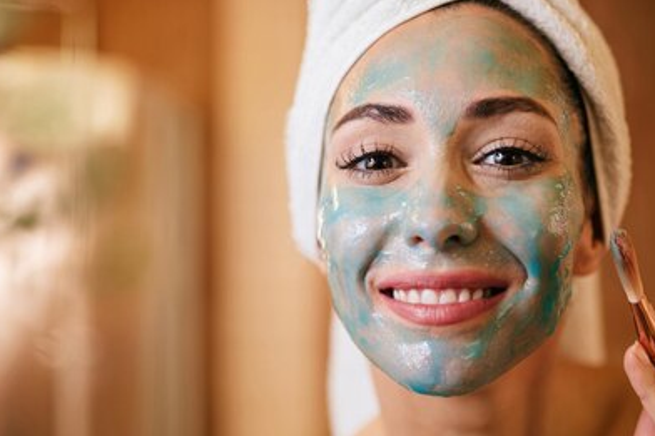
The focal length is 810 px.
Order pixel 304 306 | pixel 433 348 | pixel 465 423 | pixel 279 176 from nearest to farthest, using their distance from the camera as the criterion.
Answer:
pixel 433 348, pixel 465 423, pixel 279 176, pixel 304 306

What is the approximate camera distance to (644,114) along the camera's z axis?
0.62 metres

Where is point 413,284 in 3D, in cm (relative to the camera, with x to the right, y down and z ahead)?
(4, 3, 41)

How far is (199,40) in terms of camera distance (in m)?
2.53

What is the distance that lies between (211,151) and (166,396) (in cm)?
75

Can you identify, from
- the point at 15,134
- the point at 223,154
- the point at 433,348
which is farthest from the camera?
the point at 223,154

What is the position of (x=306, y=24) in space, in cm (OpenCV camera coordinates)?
(-1, -12, 52)

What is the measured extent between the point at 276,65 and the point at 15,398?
1.12m

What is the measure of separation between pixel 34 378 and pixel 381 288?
1532mm

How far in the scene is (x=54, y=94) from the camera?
1.73 meters

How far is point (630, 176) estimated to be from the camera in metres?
0.50

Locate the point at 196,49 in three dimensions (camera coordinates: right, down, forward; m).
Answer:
(-0.40, -0.52, 2.53)

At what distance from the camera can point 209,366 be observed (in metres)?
2.35

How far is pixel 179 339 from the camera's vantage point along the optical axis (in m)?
2.23

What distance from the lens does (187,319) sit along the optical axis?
230 centimetres

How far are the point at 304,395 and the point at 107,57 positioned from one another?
1.32m

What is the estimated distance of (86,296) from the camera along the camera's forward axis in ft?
6.00

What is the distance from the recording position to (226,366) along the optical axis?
2350 millimetres

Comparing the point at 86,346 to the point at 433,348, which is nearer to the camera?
the point at 433,348

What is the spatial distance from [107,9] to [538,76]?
2293 millimetres

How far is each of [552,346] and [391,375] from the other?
155 mm

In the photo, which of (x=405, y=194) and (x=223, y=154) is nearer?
(x=405, y=194)

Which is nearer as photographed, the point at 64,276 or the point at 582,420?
the point at 582,420
